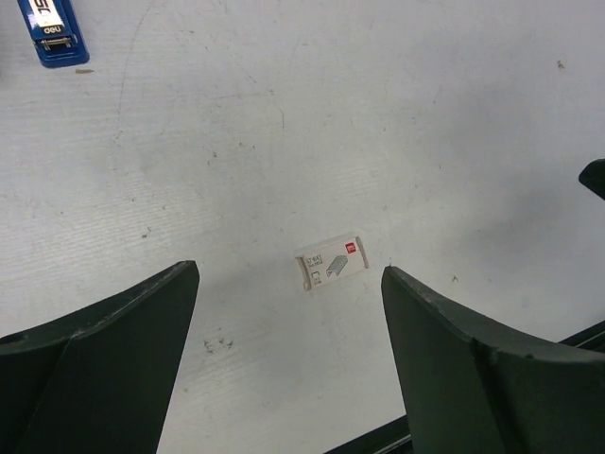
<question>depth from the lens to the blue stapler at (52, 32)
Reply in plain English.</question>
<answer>Around 24.5 cm.</answer>
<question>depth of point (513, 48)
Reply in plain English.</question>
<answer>Around 43.0 cm.</answer>
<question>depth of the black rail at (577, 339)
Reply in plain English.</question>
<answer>Around 42.5 cm.</answer>
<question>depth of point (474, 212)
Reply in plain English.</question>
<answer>Around 38.9 cm.</answer>
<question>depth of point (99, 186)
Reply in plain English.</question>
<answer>Around 27.4 cm.</answer>
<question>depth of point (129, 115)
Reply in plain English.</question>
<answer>Around 28.5 cm.</answer>
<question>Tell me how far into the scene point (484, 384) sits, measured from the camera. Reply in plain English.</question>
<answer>Depth: 6.5 cm.</answer>
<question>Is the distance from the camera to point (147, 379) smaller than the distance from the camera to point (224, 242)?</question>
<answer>Yes.</answer>
